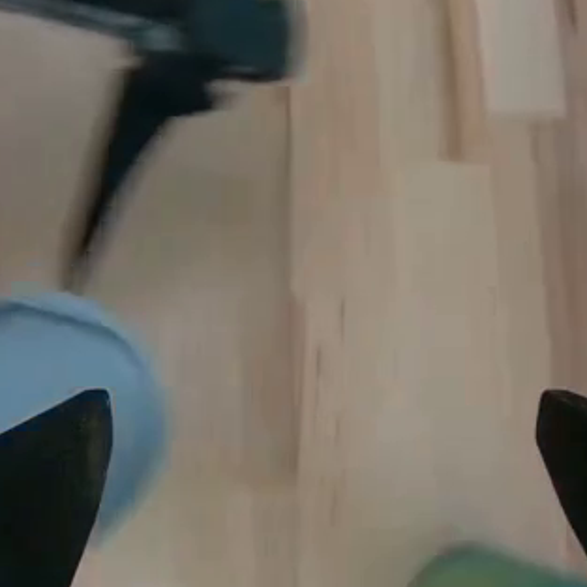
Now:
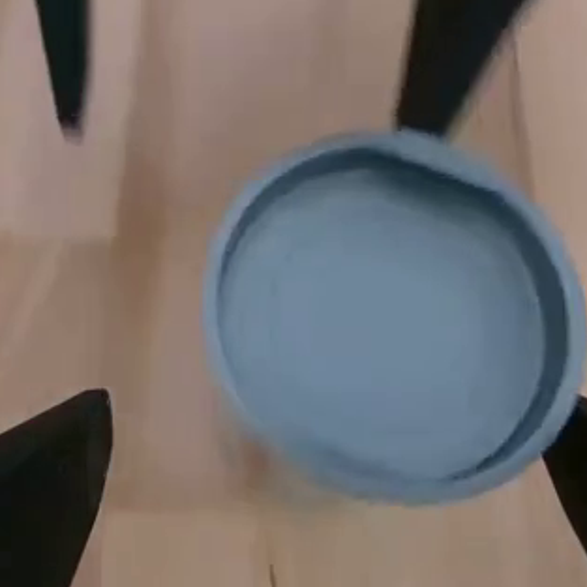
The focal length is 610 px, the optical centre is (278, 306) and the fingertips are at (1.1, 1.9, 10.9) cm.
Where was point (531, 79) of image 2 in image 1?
[302, 156]
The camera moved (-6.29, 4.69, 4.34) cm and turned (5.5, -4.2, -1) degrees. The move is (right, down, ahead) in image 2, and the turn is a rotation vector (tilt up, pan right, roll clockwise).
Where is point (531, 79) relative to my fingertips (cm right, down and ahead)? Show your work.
In image 1: (302, 156)
Lens distortion: small
Corrected for the turn = (302, 156) rotated by (-5.5, 4.2, 1) degrees = (348, 217)
Disparity in x = 348 - 531 = -183 px
Pixels from centre = 348 - 278 = 70 px
Depth = (focal length * move right - pixels from centre * move ahead) / disparity = (610 * (-6.29) - 70 * 4.34) / (-183) = (-3836.9 - 303.8) / (-183) = -4140.7 / (-183) = 22.6 cm
Right of the camera ≈ 9.5 cm
Down from the camera ≈ -8.5 cm
From the fingertips = (right, down, depth) - fingertips = (9.5, -8.5, 22.6) - (1.1, 1.9, 10.9) = (8.4, -10.4, 11.7) cm
Is that point where the fingertips would close? no
